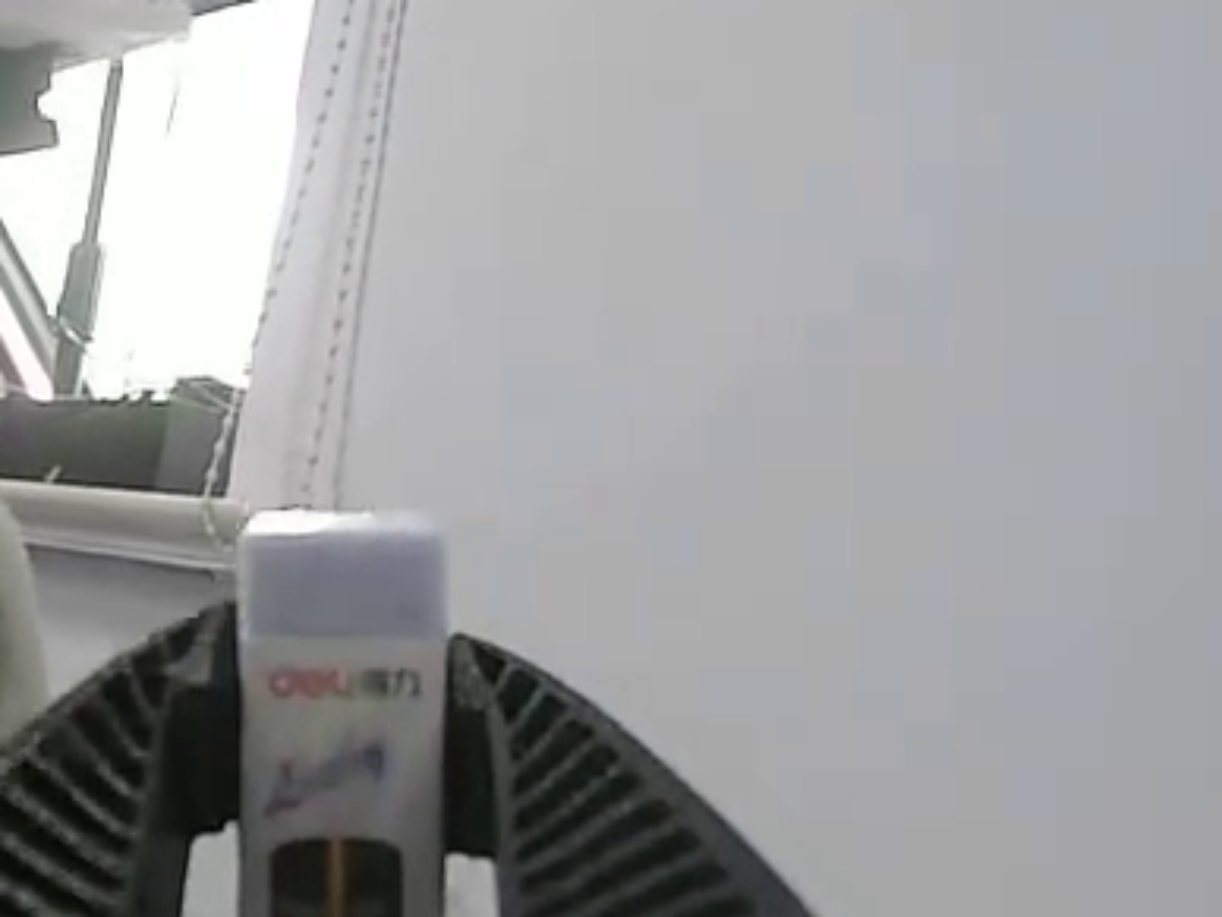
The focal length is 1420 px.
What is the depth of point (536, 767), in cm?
10.7
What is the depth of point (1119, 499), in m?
0.43
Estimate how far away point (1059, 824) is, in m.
0.42
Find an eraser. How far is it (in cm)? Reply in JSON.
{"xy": [341, 842], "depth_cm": 12.5}
